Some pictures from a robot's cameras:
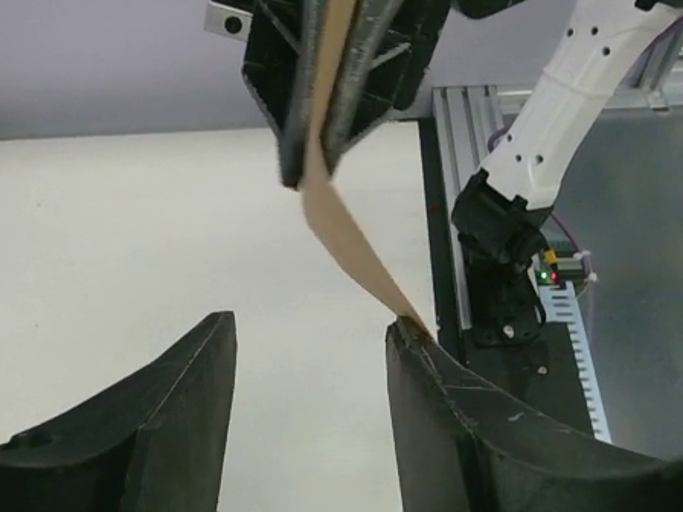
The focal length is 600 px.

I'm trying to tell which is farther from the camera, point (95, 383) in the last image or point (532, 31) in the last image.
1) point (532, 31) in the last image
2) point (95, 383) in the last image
1
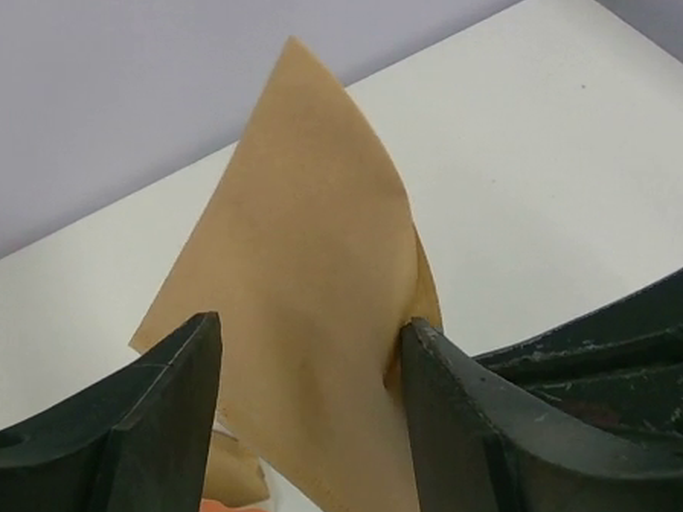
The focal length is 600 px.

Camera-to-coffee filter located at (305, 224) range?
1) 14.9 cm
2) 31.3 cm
1
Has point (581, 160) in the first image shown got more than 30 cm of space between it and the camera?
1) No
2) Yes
2
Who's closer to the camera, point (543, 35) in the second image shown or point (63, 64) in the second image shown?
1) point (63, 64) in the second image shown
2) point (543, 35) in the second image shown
1
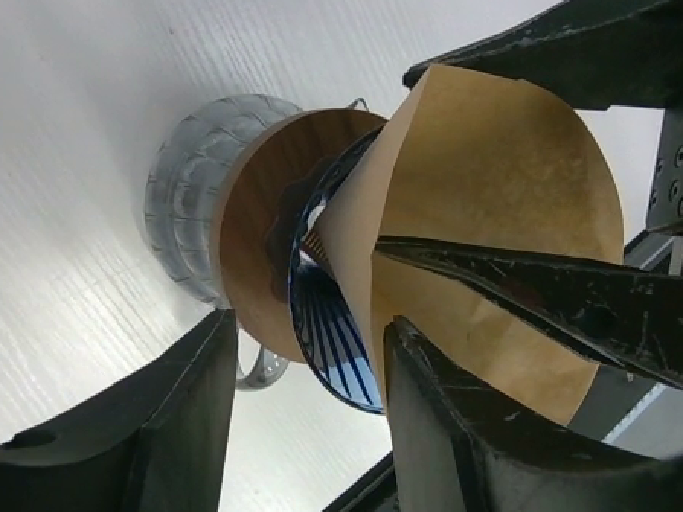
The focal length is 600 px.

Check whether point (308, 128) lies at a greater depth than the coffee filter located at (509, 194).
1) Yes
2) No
1
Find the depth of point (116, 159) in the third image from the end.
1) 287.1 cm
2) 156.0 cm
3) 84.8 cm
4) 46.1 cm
3
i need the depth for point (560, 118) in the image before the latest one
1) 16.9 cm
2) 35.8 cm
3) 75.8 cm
3
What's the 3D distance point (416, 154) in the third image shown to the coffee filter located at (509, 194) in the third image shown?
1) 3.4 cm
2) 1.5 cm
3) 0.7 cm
1
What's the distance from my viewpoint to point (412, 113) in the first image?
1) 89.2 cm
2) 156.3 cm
1
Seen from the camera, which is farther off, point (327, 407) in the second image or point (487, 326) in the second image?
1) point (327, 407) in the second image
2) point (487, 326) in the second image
2
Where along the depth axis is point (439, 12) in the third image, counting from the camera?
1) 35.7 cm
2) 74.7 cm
1
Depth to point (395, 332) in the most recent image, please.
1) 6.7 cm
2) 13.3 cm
2
